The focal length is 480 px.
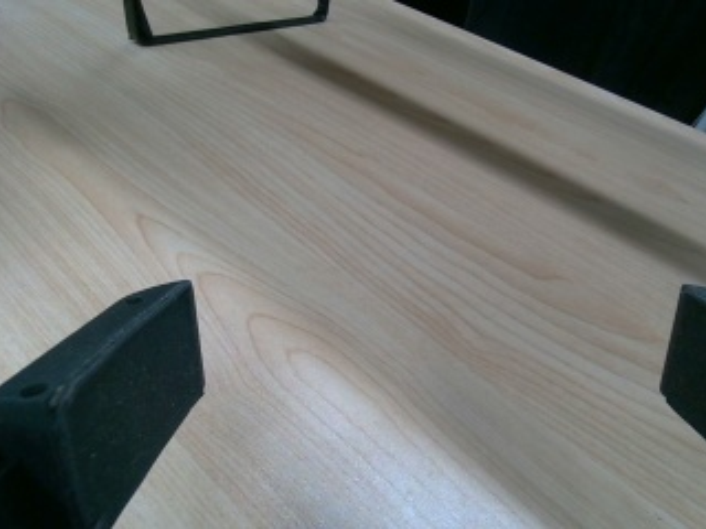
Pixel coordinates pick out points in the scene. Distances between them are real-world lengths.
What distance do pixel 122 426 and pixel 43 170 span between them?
20.4cm

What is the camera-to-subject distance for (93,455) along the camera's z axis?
0.063 m

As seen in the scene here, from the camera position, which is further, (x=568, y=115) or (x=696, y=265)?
(x=568, y=115)

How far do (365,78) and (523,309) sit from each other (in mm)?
251

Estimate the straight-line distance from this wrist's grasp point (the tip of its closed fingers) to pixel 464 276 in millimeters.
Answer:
111

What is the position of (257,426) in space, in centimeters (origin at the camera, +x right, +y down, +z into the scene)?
(-2.9, 5.0, 14.9)

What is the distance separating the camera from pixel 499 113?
0.374 m

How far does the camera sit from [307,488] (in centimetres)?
13.7

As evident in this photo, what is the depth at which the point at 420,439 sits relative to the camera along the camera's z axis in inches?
6.03

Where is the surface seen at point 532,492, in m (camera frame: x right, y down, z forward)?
(0.056, 0.071, 0.145)

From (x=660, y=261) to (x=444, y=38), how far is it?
353 millimetres

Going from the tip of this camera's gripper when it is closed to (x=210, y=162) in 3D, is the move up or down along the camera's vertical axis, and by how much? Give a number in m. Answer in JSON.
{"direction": "up", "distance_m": 0.060}

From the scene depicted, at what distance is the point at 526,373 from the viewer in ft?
0.589

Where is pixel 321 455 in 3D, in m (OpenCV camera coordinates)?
(-0.009, 0.057, 0.145)

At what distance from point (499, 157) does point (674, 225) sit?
0.117 meters

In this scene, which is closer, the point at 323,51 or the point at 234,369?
the point at 234,369

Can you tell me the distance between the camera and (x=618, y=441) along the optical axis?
0.532 ft

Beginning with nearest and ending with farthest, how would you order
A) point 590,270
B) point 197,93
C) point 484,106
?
point 590,270, point 197,93, point 484,106

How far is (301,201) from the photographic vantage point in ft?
0.793

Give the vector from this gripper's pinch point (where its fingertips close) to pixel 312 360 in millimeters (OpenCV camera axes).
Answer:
(-31, 27, 59)

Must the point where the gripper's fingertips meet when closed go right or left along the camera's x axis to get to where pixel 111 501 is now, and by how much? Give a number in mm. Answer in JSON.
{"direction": "left", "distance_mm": 50}

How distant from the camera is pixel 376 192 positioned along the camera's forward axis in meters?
0.259

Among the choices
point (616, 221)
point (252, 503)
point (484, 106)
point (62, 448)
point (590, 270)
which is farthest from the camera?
point (484, 106)

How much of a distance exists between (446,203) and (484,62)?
270mm

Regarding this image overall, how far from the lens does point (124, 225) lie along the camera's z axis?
0.209 metres

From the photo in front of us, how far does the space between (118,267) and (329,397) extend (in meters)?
0.097

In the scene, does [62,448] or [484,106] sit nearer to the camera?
[62,448]
